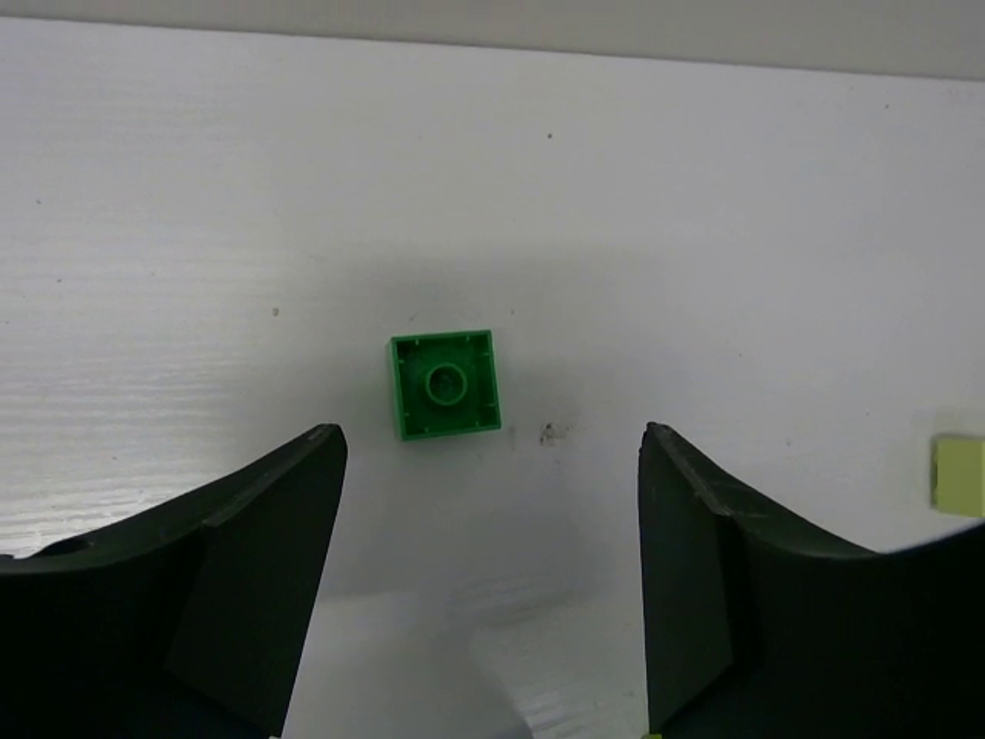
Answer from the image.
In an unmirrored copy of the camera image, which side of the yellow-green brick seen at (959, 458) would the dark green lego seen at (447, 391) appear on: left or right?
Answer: Left
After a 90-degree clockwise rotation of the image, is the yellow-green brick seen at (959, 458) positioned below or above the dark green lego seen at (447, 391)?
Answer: Below
